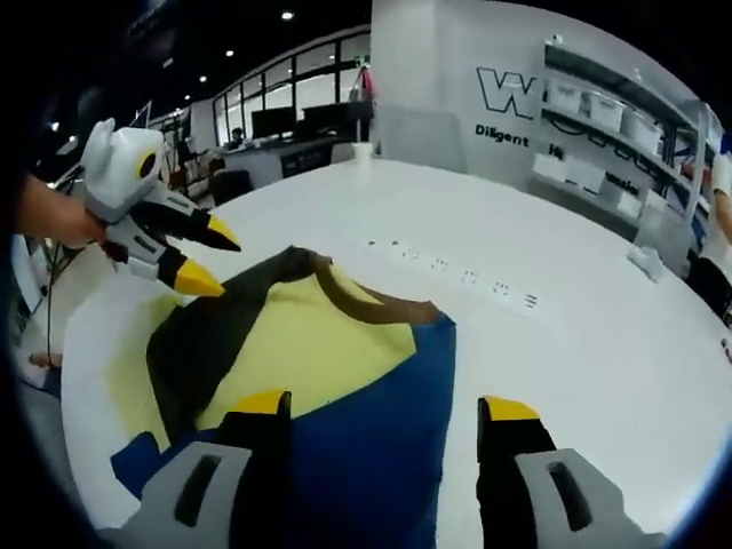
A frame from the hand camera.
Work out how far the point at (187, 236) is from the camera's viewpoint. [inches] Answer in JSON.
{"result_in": 7.4}

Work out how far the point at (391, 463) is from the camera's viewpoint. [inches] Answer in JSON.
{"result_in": 5.0}

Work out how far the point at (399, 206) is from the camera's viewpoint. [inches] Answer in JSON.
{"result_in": 18.3}

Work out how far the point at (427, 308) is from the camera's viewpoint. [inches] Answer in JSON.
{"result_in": 9.4}

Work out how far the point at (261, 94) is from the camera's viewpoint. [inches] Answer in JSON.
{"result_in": 129.8}

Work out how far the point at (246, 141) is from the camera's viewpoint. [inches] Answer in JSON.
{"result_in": 80.1}

